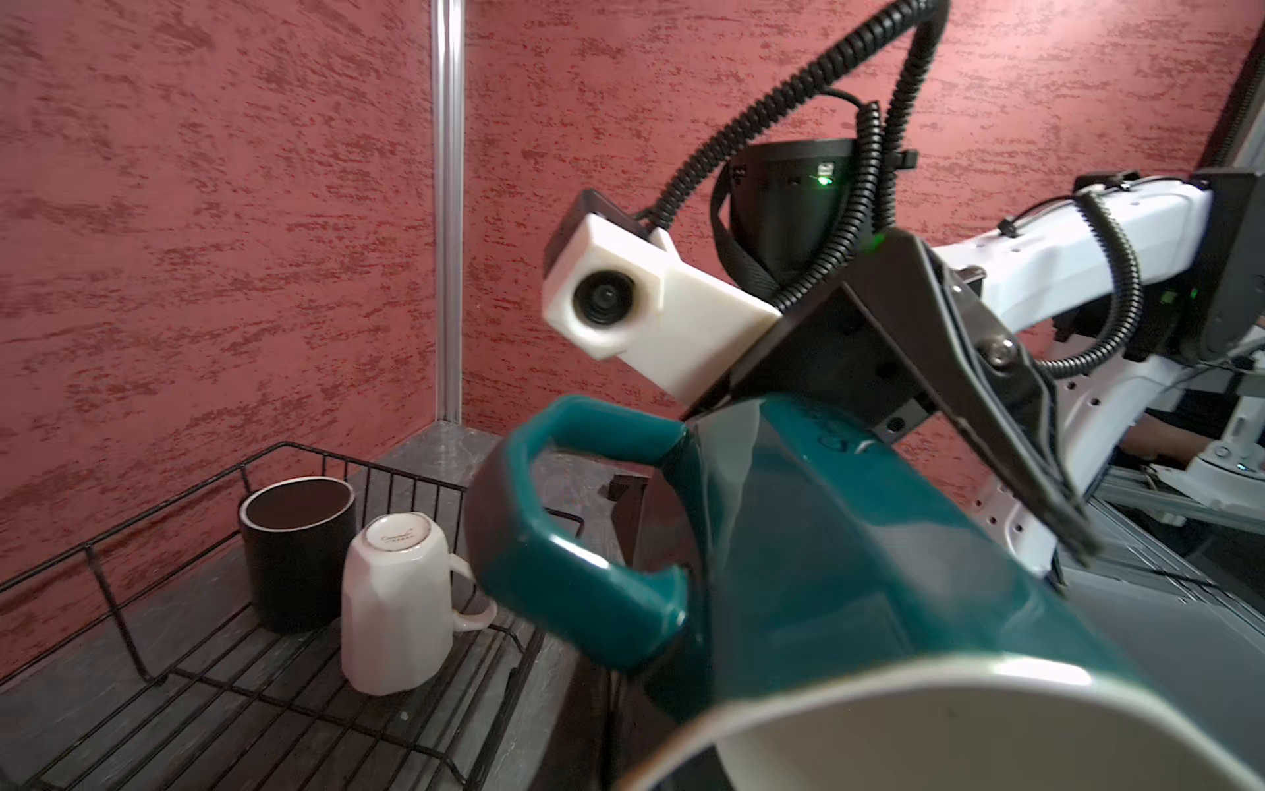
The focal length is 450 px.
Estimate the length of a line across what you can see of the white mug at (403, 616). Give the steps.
Real size ≈ 12.3 cm
Edges: (350, 545), (441, 666)
Size in the image = √((441 - 350)² + (666 - 545)²) = 151 px
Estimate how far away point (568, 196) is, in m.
0.72
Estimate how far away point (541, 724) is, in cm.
37.1
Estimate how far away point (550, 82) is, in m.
0.68
